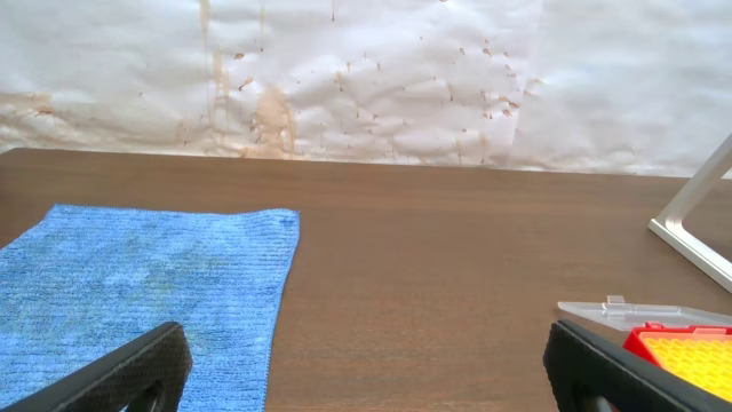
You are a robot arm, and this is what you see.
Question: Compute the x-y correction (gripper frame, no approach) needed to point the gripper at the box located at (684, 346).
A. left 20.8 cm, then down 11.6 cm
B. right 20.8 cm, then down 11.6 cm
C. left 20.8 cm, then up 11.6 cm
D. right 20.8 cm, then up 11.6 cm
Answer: B

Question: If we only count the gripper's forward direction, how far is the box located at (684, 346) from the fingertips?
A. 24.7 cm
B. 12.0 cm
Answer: B

